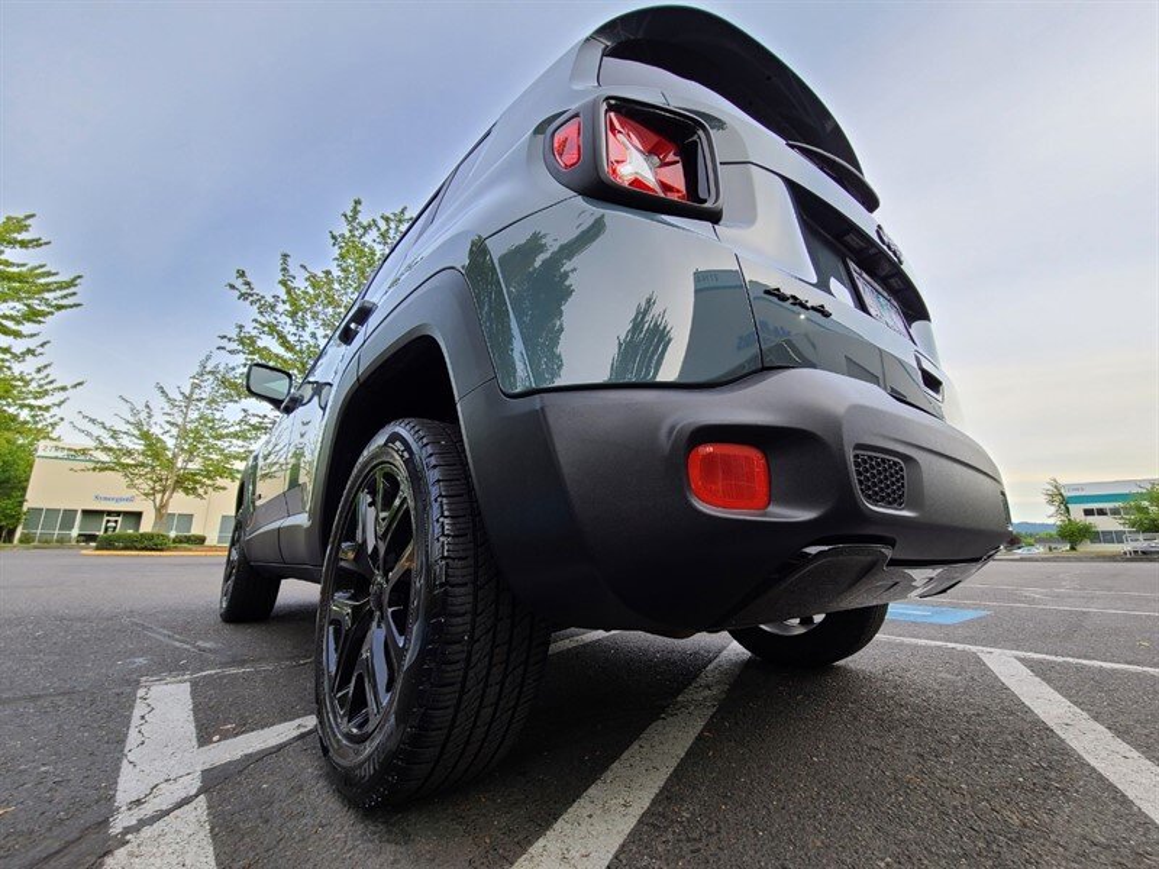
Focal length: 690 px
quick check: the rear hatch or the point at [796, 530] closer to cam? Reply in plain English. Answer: The nearer one is the point at [796, 530].
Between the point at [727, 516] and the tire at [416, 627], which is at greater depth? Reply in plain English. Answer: Looks like the tire at [416, 627].
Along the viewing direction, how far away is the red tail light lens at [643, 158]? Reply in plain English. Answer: Looks like 1.33 m.
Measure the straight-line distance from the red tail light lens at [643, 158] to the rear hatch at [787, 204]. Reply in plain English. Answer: 0.36 m or so.
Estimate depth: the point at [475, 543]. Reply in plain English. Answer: I'd estimate 1.31 m.
